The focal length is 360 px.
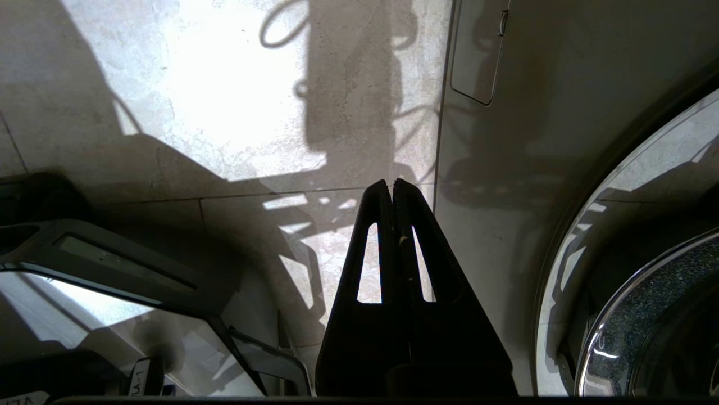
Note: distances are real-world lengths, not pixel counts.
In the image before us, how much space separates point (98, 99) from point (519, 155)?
49.0 cm

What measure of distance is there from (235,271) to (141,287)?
17.2cm

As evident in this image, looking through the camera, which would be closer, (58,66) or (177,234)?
(58,66)

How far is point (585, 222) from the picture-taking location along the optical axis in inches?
10.79

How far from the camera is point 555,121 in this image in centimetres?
29.8

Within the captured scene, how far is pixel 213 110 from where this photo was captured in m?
0.476

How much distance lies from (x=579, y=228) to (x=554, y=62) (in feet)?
0.442

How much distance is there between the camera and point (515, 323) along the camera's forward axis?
37.8 cm

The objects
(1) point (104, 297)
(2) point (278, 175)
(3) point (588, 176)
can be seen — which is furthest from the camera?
(2) point (278, 175)

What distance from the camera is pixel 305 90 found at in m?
0.486

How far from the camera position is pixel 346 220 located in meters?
0.590

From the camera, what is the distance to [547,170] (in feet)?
1.014

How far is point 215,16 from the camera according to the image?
1.407ft

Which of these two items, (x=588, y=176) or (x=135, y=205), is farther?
(x=135, y=205)

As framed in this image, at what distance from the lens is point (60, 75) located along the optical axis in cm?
42.7

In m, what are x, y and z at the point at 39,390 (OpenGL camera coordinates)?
(-0.286, -0.168, -0.321)

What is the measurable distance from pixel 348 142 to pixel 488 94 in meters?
0.209

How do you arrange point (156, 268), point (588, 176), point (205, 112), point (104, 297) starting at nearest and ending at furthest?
point (588, 176) → point (104, 297) → point (156, 268) → point (205, 112)

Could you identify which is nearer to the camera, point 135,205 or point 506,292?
point 506,292

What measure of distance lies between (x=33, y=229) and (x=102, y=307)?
96mm

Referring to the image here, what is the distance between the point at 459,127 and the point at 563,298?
0.244 meters

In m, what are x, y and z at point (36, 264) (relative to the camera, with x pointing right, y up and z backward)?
(-0.245, -0.048, -0.273)

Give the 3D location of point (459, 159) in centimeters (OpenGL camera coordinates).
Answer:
(13.0, 5.5, -48.3)
